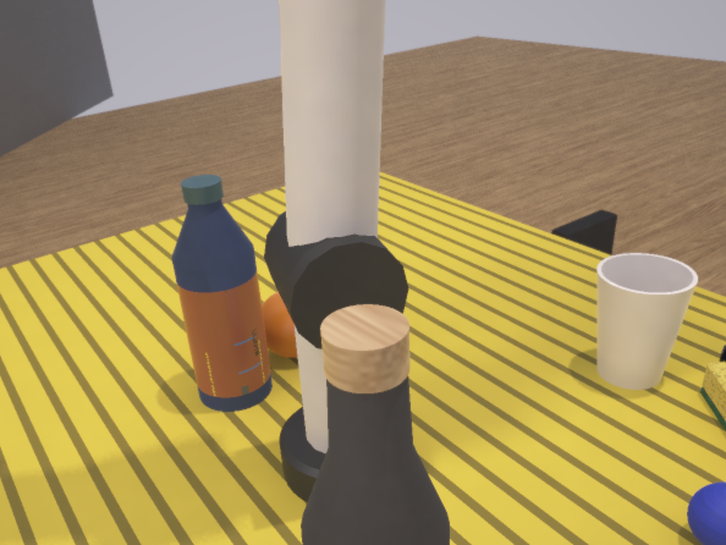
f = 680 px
Prompt: Depth to the bottle seen at (374, 510), please. Measure in cm. Answer in a sentence.
Response: Its depth is about 24.1 cm.

Prompt: How far does the cup seen at (639, 317) lie from the point of view of this shot? Measure in cm. Tell me briefly.
Response: Maybe 52.9 cm.

Prompt: Can you tell how far the spot at pixel (637, 339) is from the camera? Measure in cm. Tell me briefly.
Response: Depth: 54.0 cm.

